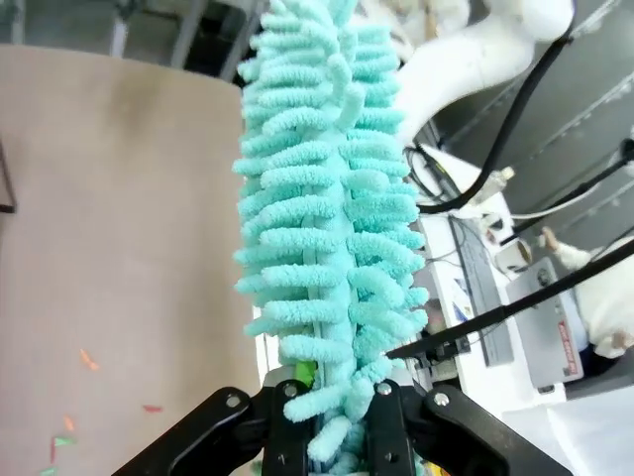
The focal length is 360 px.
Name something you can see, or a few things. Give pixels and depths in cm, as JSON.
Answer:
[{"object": "duster", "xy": [328, 218], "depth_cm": 11.2}]

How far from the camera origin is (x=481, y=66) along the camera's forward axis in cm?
50.3

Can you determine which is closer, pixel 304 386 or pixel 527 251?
pixel 304 386

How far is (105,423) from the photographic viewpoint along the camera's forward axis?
1.154 feet

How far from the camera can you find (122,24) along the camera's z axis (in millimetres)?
1145

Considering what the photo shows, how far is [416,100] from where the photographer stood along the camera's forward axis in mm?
532

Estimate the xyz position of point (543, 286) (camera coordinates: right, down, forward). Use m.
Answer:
(0.622, 0.117, 0.846)

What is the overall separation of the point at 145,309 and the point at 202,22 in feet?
5.532

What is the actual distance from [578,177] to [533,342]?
5.917ft

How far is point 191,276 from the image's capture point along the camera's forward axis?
508 mm

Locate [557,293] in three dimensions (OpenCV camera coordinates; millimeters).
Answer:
(315, 65, 395)

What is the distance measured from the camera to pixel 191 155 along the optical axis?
23.71 inches

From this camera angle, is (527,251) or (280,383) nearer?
(280,383)

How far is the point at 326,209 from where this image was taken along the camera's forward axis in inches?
4.29

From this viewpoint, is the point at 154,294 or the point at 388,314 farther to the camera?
the point at 154,294

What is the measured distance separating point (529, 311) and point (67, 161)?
1144 mm

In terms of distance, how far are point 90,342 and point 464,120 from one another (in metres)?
3.124

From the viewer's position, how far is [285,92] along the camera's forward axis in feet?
0.384
